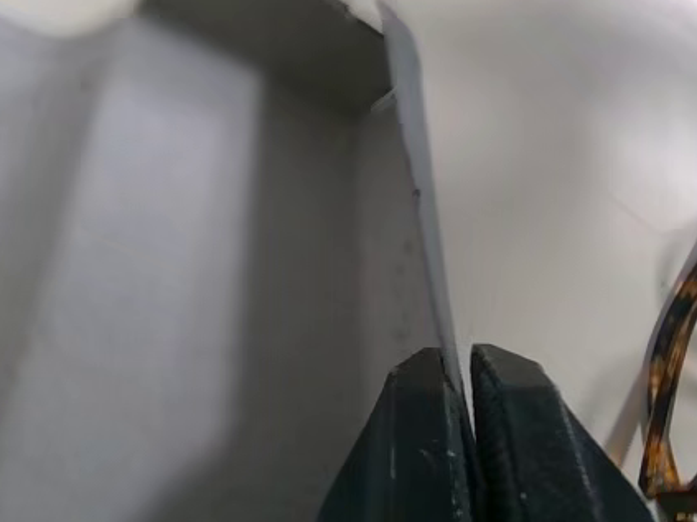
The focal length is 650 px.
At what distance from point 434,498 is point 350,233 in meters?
0.081

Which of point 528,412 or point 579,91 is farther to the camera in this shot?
point 579,91

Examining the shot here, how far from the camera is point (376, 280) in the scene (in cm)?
13.0

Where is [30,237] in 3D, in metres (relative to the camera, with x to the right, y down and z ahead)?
(-0.051, -0.004, 0.110)

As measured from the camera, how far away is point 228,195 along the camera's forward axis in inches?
5.14

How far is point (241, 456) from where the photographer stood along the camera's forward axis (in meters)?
0.100

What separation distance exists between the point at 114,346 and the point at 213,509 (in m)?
0.030

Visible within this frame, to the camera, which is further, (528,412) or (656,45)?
(656,45)

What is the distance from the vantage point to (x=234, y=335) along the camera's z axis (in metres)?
0.113

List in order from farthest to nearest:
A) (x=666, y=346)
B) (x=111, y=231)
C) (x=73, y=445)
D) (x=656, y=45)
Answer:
(x=656, y=45)
(x=666, y=346)
(x=111, y=231)
(x=73, y=445)

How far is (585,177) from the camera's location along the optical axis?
0.606ft

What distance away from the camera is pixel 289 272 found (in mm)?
125

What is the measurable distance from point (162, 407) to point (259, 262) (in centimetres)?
3.4

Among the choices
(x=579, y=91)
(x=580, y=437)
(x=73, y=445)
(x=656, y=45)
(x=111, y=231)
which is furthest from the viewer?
(x=656, y=45)

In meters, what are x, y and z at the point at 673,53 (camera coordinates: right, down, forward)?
(0.132, -0.085, 0.262)

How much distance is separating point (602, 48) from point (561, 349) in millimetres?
145

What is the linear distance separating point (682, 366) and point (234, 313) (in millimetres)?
105

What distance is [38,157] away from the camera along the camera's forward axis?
0.396ft

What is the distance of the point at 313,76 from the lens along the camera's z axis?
151 millimetres

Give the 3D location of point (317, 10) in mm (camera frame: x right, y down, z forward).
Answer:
(-6, -51, 137)

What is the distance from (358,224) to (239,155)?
0.028m

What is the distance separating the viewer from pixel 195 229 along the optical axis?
0.404 ft

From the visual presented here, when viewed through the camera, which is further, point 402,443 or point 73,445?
point 73,445
